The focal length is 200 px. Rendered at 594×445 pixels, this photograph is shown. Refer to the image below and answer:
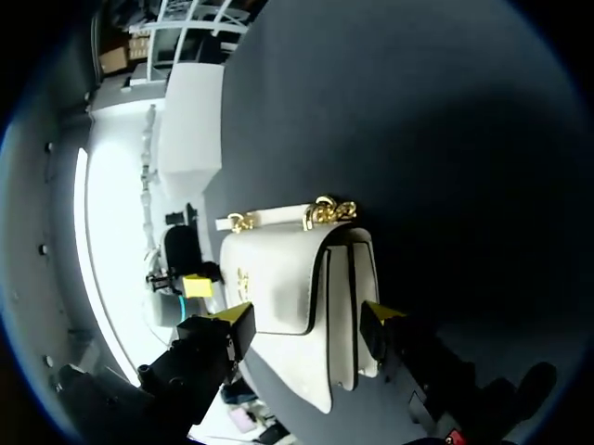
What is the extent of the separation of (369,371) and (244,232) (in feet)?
0.615

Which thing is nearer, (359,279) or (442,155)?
(442,155)

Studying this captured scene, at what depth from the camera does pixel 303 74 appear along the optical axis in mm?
149

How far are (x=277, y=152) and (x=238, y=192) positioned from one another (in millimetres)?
136

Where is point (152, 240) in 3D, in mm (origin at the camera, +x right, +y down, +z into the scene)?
(-1525, 104, 1504)

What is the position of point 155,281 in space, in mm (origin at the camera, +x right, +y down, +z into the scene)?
(-249, 85, 245)

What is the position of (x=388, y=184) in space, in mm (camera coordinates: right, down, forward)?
(49, -27, 110)

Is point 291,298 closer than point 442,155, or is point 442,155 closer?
point 442,155

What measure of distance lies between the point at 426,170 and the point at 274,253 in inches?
4.14

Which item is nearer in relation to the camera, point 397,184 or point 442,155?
point 442,155

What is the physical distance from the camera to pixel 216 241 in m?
0.524

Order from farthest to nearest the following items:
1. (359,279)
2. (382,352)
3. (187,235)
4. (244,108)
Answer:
(187,235), (244,108), (359,279), (382,352)

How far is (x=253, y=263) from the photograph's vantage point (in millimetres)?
149

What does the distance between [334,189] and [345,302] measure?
8.2cm

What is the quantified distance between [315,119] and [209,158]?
31.3 centimetres

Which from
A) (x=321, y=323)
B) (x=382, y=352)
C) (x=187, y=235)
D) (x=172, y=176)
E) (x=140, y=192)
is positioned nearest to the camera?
(x=382, y=352)

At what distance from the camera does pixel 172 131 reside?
0.303m

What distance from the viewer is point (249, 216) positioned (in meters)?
0.247

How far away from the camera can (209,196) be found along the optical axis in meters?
0.532

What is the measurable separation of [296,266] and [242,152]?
24.4cm

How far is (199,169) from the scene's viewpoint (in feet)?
1.175

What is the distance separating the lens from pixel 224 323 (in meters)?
0.076

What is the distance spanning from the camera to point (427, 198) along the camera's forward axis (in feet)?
0.301
